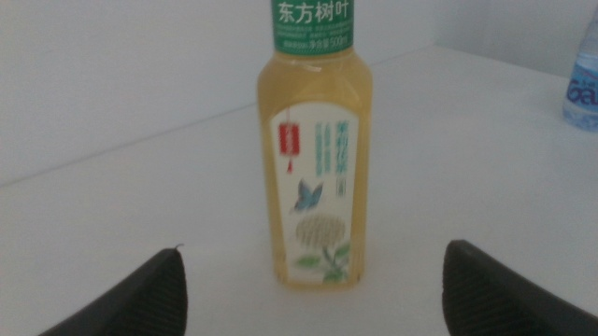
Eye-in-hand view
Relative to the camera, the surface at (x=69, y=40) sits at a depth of 390 mm.
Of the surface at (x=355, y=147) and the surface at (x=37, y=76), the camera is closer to the surface at (x=355, y=147).
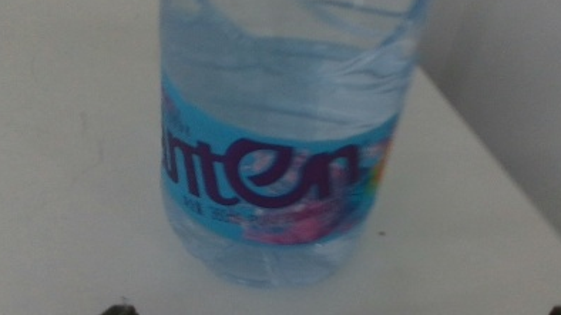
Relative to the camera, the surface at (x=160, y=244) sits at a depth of 201 mm.
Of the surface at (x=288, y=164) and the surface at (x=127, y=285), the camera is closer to the surface at (x=288, y=164).
